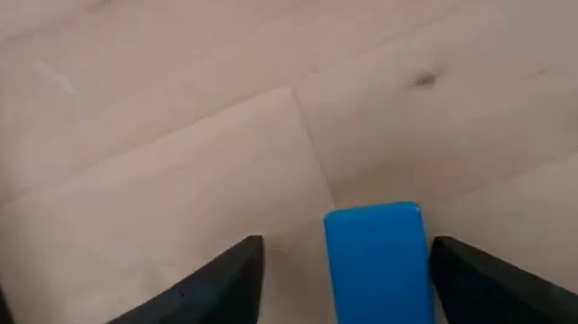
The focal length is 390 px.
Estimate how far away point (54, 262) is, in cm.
11.6
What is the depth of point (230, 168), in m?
0.105
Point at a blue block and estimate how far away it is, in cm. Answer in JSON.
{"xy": [378, 294], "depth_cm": 8.8}
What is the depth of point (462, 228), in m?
0.098
